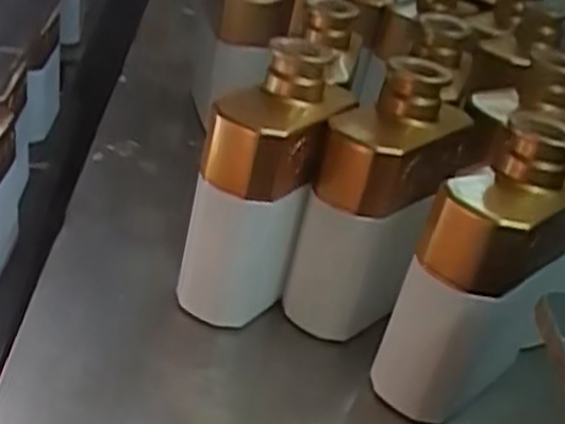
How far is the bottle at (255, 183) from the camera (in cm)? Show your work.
Opposite edges: (308, 40), (195, 317)
True span ≈ 16.5 cm
Span in the image = sqrt((308 - 195)^2 + (317 - 40)^2) = 299 px
Focal length ≈ 800 px
Depth = focal length * true span / span in the image = 800 * 16.5 / 299 = 44.1 cm
